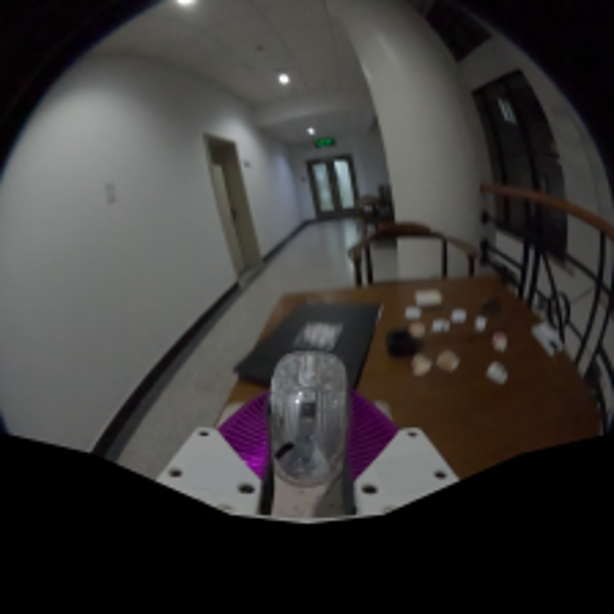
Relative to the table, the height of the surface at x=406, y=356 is 0 centimeters.
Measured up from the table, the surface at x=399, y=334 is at 3 centimeters.
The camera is 30 centimeters above the table.
